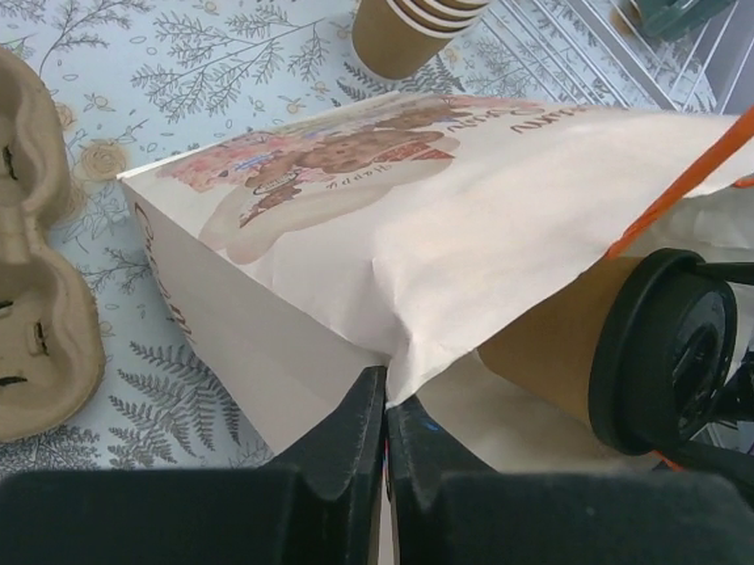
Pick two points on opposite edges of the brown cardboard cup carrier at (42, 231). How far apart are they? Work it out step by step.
True size: about 18.9 cm
Endpoints: (42, 84), (42, 430)
Size in pixels = 430 - 84 = 346 px
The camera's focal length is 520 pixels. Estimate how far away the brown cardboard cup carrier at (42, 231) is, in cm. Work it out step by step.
Depth = focal length * true size / size in pixels = 520 * 18.9 / 346 = 28.4 cm
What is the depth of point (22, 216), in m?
0.274
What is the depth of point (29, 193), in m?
0.294
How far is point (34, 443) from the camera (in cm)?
31.7
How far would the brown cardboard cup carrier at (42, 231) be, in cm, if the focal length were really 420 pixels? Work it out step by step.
Depth = focal length * true size / size in pixels = 420 * 18.9 / 346 = 22.9 cm
